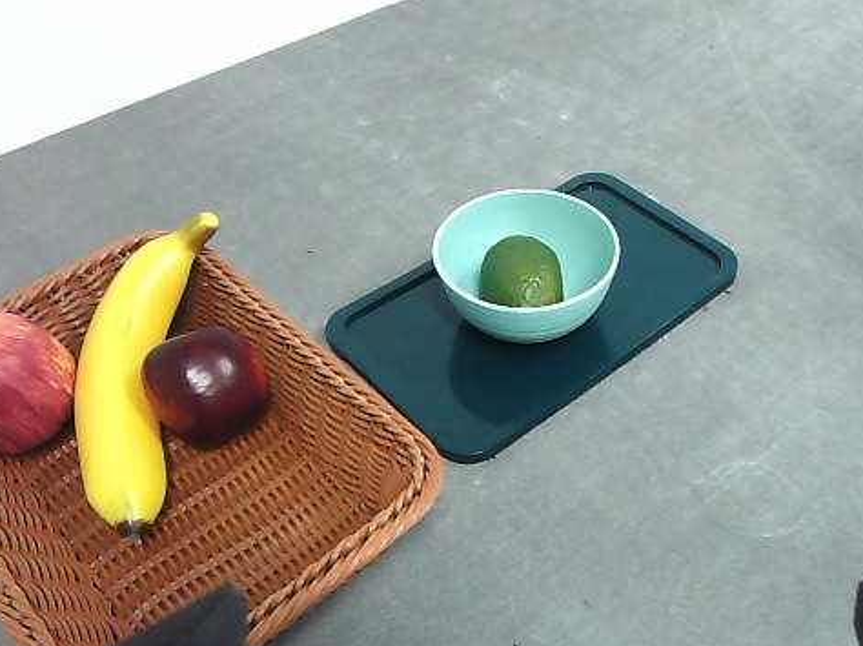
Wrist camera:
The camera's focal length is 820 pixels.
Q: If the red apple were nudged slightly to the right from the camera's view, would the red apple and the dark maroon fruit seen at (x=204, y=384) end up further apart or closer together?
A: Closer together.
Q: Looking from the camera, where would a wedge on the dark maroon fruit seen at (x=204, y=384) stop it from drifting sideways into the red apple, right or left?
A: Left.
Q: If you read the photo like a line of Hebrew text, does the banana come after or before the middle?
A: After.
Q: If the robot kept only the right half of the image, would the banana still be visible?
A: No.
